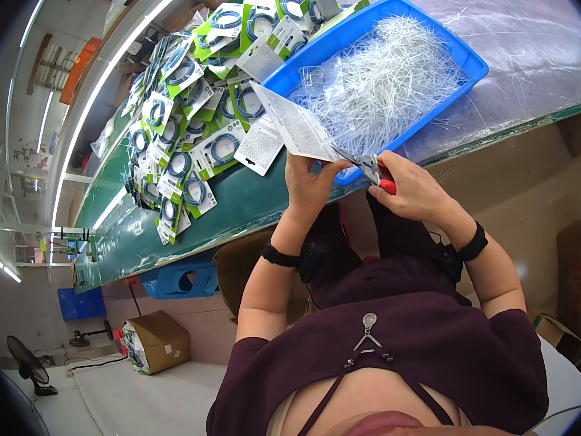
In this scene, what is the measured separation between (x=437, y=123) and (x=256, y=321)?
20.12 inches

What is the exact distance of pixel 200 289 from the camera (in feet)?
4.319

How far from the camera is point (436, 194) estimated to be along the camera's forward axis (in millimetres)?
246

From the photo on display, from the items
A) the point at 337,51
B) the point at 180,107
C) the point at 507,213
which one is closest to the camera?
the point at 337,51

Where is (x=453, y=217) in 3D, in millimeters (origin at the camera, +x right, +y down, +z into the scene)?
(213, 1, 236)

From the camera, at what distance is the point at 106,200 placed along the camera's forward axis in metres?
1.151

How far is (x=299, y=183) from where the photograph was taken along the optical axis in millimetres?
287

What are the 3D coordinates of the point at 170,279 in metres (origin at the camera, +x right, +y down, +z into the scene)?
(-0.677, 0.346, 1.094)

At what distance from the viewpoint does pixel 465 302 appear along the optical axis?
12.78 inches

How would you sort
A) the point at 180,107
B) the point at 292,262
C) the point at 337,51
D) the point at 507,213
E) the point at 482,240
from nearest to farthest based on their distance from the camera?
the point at 482,240 → the point at 292,262 → the point at 337,51 → the point at 180,107 → the point at 507,213

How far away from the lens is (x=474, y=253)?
0.230m

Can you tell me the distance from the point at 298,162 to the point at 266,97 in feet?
0.315

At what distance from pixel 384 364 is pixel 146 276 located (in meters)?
1.268

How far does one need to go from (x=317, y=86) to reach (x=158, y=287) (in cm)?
121.6

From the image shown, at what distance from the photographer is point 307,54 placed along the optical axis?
1.282 feet

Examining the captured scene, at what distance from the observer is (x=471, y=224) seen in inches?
9.00

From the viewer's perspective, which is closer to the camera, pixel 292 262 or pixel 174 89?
pixel 292 262

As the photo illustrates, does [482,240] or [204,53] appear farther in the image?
[204,53]

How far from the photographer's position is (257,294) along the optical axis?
0.366m

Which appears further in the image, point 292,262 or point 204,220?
point 204,220

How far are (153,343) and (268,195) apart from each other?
65.84 inches

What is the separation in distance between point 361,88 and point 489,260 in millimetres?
377

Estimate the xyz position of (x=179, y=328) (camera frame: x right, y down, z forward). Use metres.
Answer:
(-0.987, 0.974, 1.620)
